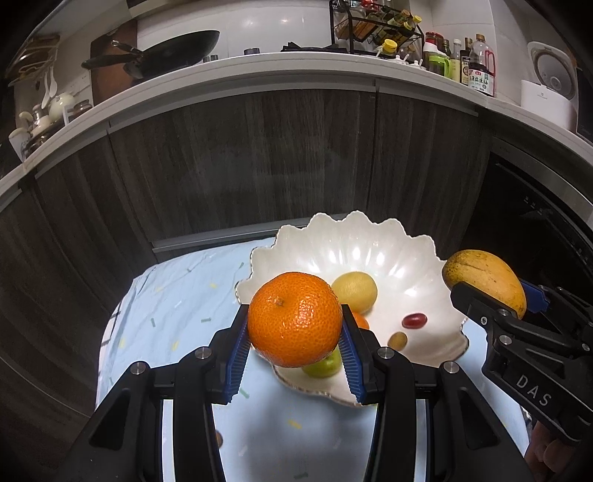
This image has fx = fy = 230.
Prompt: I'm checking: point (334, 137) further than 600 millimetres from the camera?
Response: No.

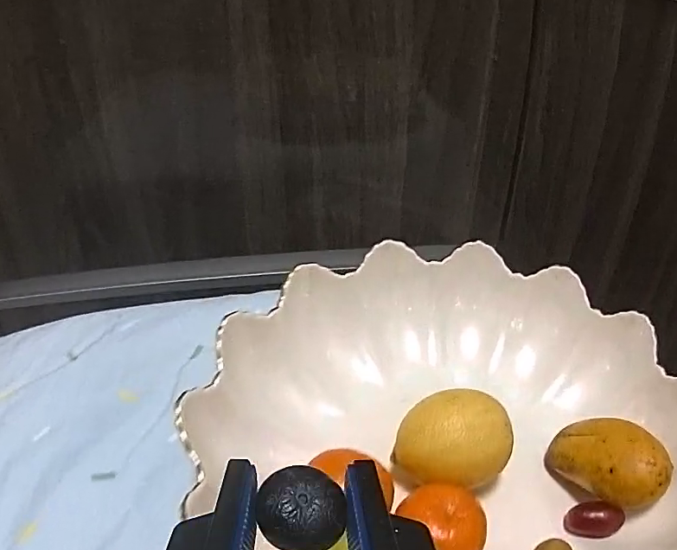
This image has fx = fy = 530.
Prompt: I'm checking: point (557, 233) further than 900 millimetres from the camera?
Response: No.

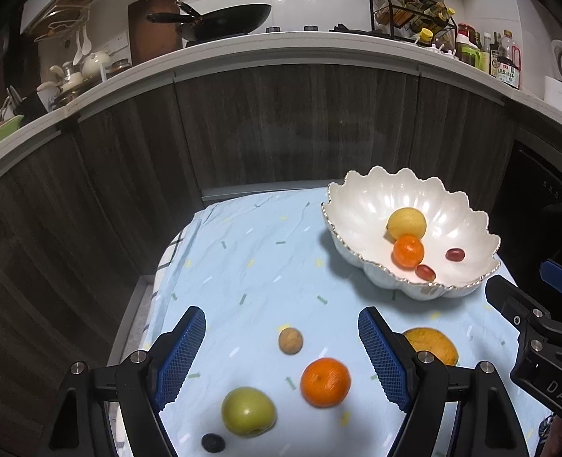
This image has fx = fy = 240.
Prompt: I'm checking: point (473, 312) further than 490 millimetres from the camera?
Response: No.

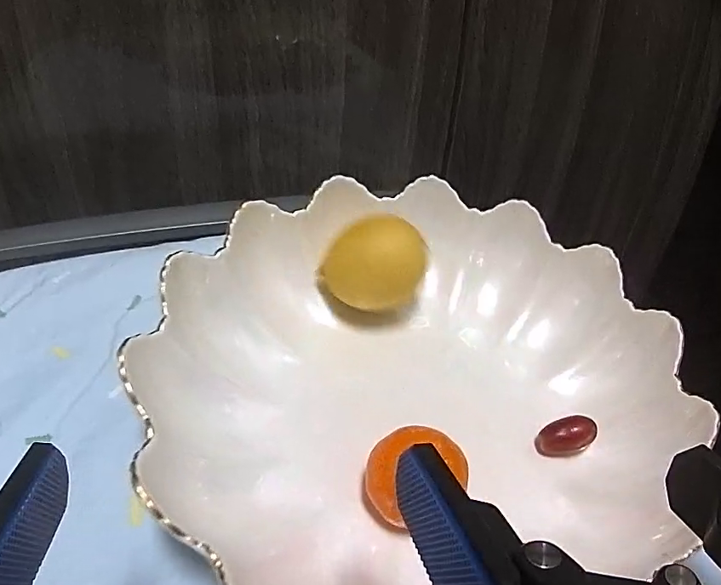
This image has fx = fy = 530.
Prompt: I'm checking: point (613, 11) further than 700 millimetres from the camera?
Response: No.

